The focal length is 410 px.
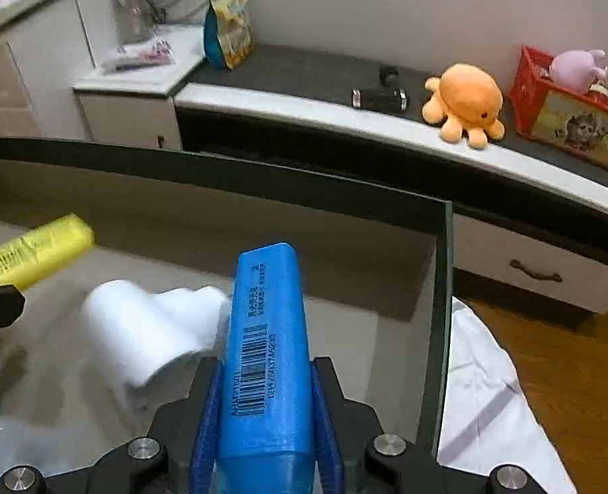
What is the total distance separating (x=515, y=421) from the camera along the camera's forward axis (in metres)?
0.154

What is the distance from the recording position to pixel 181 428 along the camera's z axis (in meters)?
0.081

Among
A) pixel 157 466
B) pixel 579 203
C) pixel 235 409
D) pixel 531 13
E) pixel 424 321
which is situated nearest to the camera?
pixel 157 466

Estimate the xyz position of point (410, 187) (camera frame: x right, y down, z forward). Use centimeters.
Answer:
(23.1, -13.0, 87.1)

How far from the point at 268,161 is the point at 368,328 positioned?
2.601 ft

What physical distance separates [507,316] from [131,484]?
43.78 inches

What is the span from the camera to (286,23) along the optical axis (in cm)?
102.7

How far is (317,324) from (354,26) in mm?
1023

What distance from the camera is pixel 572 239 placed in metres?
0.823

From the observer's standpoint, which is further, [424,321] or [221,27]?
[221,27]

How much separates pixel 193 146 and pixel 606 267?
1.066 m

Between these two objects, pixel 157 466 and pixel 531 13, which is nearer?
pixel 157 466

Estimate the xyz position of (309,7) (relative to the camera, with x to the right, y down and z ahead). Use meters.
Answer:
(0.030, -0.640, 0.974)

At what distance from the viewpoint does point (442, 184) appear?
2.760 ft

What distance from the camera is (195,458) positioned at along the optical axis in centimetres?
7.3

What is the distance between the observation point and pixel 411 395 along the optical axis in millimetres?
139

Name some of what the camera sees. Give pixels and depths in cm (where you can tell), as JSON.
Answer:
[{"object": "blue highlighter", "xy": [268, 378], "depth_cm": 10.3}, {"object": "glass desk", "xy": [432, 345]}]

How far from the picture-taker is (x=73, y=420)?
145 millimetres
